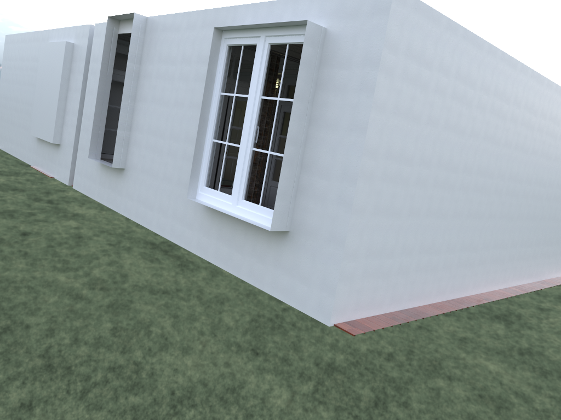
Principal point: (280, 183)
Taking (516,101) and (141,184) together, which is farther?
(141,184)

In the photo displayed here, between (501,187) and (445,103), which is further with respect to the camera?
(501,187)

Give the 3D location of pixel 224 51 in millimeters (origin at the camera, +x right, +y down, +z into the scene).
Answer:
(-638, -1508, 5565)

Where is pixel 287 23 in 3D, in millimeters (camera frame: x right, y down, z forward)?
(66, -1546, 4705)

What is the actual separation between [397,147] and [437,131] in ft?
2.27

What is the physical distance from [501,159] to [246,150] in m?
3.27

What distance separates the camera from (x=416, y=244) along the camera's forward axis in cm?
509

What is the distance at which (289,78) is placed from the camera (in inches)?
358

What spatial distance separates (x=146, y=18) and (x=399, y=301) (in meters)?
5.38

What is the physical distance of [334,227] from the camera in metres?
4.38

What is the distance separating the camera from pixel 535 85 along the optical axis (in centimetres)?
638

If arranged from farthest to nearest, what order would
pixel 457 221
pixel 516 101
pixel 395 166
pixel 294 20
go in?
1. pixel 516 101
2. pixel 457 221
3. pixel 294 20
4. pixel 395 166

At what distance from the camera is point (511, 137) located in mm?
6197

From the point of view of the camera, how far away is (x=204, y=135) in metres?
5.69

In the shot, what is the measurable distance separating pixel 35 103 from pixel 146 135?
483 centimetres

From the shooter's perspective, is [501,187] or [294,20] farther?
[501,187]

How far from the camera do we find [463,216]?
5.70 metres

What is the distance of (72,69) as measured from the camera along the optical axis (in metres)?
9.38

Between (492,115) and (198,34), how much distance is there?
3762 millimetres

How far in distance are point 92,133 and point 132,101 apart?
1.14 metres

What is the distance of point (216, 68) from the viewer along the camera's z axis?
18.4ft

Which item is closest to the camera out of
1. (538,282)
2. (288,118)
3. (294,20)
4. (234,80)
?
(294,20)

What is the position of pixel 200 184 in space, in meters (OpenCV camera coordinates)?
(-0.95, 0.01, 5.73)
